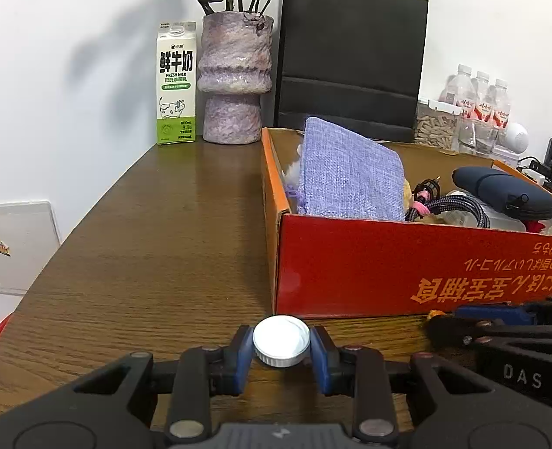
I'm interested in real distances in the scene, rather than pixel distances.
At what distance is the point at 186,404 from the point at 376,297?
0.462 ft

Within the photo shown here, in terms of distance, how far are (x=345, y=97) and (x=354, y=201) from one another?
389 mm

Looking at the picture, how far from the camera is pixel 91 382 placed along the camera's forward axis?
0.071 m

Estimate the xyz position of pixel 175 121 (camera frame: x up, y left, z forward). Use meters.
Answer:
(0.192, 0.184, 0.558)

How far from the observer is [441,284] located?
7.12 inches

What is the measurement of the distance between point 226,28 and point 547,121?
2.897 ft

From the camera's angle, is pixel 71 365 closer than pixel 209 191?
Yes

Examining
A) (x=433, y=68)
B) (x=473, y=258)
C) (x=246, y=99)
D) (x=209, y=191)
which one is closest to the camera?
(x=473, y=258)

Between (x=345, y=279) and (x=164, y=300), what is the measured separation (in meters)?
0.119

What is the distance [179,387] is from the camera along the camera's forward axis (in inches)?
2.84

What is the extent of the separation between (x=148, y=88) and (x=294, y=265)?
616mm

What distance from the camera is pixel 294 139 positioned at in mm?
359

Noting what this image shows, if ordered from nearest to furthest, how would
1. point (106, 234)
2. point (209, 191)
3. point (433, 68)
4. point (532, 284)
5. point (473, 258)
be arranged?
point (473, 258)
point (532, 284)
point (106, 234)
point (209, 191)
point (433, 68)

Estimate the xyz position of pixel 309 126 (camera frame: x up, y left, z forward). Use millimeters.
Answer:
(86, -28, 275)

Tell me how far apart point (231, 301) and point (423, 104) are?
1.772 feet

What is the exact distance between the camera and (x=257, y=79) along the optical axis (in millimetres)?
521

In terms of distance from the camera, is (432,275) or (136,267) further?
(136,267)

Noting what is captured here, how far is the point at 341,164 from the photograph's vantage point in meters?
0.243

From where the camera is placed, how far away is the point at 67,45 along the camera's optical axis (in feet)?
1.770

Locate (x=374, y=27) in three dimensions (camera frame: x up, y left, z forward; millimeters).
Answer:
(355, -170, 483)

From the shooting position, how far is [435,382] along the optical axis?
0.072 meters

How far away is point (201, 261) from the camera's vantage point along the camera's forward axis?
0.813 feet
